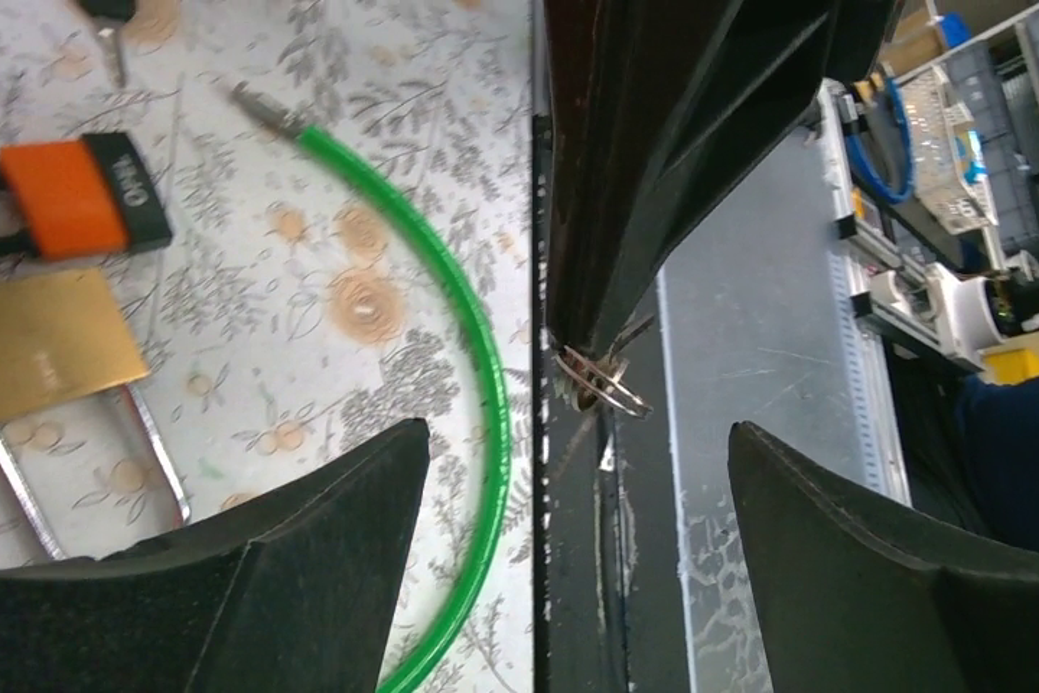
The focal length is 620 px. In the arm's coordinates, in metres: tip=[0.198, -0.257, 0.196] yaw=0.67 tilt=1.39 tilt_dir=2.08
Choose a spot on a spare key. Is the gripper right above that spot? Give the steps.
Spare key: pixel (110, 31)
Where the gripper would land: (305, 530)
Gap right in the image ≈ -0.129 m
Gap up in the image ≈ 0.196 m
Image right, in the arm's axes = (cos(yaw), sin(yaw)) = (cos(0.67), sin(0.67)) = (0.784, 0.621)
Image up, in the arm's axes = (-sin(yaw), cos(yaw)) = (-0.621, 0.784)
Move = gap right × image right + gap up × image up = -0.129 × (0.784, 0.621) + 0.196 × (-0.621, 0.784) = (-0.223, 0.074) m
Goal = tip + move = (0.198, -0.257) + (-0.223, 0.074) = (-0.025, -0.183) m
Distance to move = √((-0.223)² + 0.074²) = 0.235 m
Lined up (within 0.02 m)? 0.235 ≥ 0.02, so no
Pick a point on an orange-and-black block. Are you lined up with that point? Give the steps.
Orange-and-black block: pixel (81, 195)
Where the gripper would land: (305, 530)
Gap right in the image ≈ -0.114 m
Gap up in the image ≈ 0.103 m
Image right, in the arm's axes = (cos(yaw), sin(yaw)) = (cos(0.67), sin(0.67)) = (0.784, 0.621)
Image up, in the arm's axes = (-sin(yaw), cos(yaw)) = (-0.621, 0.784)
Move = gap right × image right + gap up × image up = -0.114 × (0.784, 0.621) + 0.103 × (-0.621, 0.784) = (-0.153, 0.010) m
Goal = tip + move = (0.198, -0.257) + (-0.153, 0.010) = (0.045, -0.247) m
Distance to move = √((-0.153)² + 0.010²) = 0.153 m
Lined up (within 0.02 m)? 0.153 ≥ 0.02, so no
